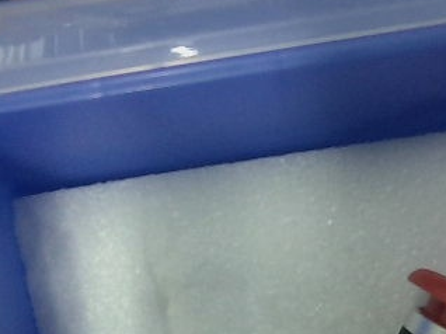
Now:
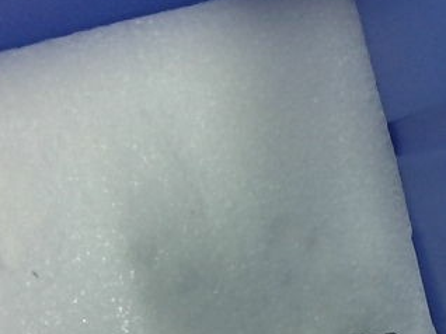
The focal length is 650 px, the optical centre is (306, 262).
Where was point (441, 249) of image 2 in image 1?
out of view
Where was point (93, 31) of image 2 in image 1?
[307, 154]
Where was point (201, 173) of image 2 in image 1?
[394, 309]
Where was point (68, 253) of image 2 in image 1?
out of view
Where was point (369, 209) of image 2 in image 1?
out of view
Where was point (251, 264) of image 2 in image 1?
out of view
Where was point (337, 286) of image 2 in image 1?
out of view
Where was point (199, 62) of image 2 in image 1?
[410, 196]
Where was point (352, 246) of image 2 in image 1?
out of view
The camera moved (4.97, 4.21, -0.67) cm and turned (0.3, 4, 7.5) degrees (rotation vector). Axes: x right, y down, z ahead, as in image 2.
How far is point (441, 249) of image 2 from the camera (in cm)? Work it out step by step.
Match in image 1: out of view, so can't triangulate
Estimated depth ≈ 20.0 cm
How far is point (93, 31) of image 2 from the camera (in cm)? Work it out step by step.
Match in image 1: (307, 154)
Lens distortion: small
Corrected for the turn = (307, 154) rotated by (-0.3, -4, -7.5) degrees = (248, 161)
Disparity in x = 248 − 93 = 155 px
Pixels from centre = 248 − 306 = -58 px
Depth = (focal length × move right − pixels from centre × move ahead) / disparity = (650 × 4.97 − (-58) × (-0.67)) / 155 = (3230.5 − 38.86) / 155 = 3191.64 / 155 = 20.6 cm
